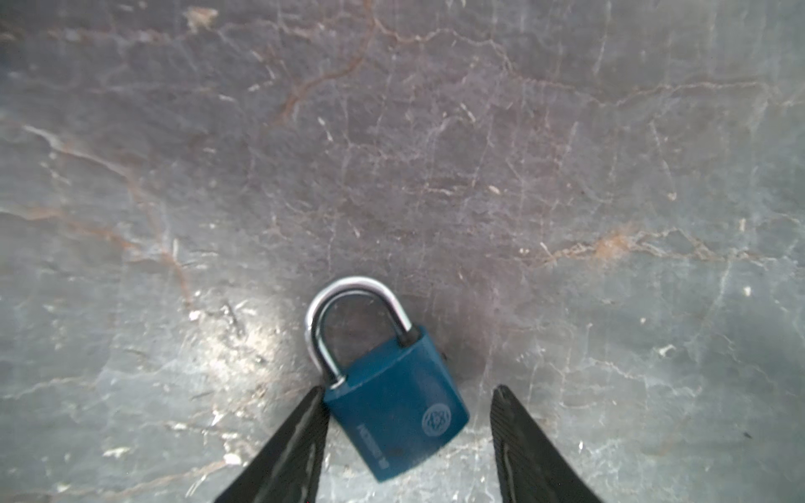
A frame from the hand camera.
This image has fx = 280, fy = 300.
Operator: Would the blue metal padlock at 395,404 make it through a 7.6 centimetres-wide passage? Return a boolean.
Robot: true
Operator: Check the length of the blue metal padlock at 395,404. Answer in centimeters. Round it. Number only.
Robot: 6
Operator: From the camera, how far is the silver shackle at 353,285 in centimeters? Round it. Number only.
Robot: 9
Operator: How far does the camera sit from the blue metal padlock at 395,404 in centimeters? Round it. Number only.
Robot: 9
